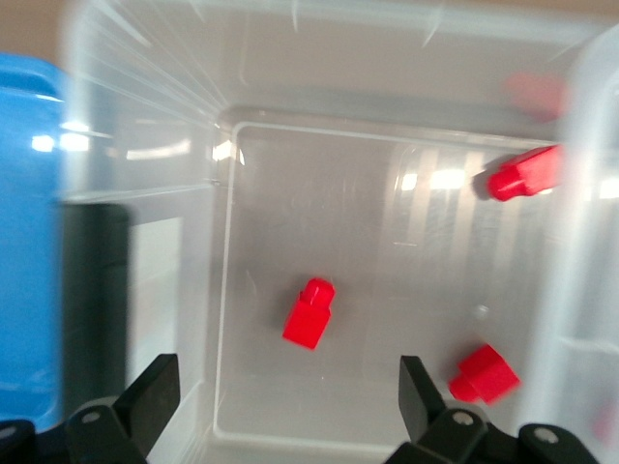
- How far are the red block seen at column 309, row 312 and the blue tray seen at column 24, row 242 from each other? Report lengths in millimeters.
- 278 millimeters.
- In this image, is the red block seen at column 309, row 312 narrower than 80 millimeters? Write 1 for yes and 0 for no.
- 1
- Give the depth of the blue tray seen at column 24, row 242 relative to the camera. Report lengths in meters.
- 0.351 meters.
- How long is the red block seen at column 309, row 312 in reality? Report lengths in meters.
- 0.061 meters.
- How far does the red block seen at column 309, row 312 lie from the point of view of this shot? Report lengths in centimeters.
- 31.8 centimeters.
